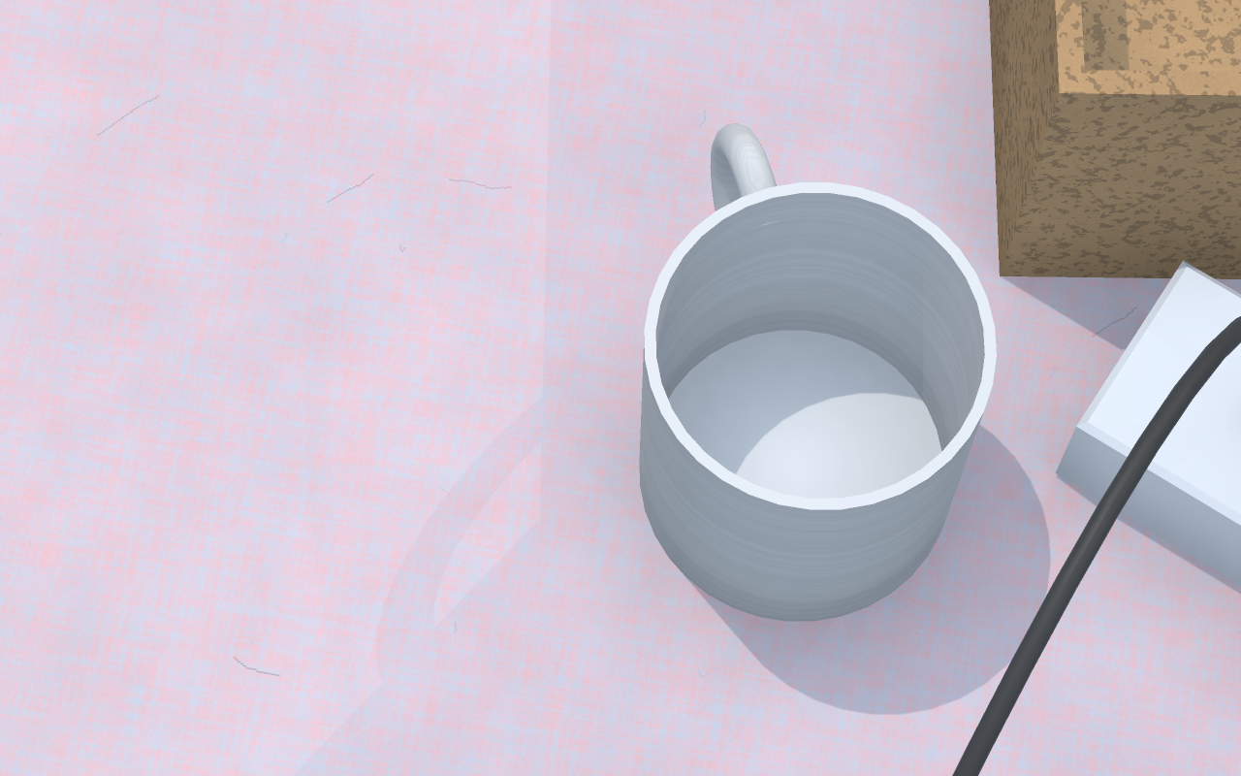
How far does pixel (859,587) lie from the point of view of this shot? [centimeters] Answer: 79.7 centimeters
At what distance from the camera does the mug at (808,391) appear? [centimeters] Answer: 83.9 centimeters
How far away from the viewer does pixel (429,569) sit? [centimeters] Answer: 82.3 centimeters
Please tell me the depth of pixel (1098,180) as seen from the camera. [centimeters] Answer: 79.4 centimeters
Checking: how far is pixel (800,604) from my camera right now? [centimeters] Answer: 80.3 centimeters
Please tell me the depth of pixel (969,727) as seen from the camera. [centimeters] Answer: 80.8 centimeters
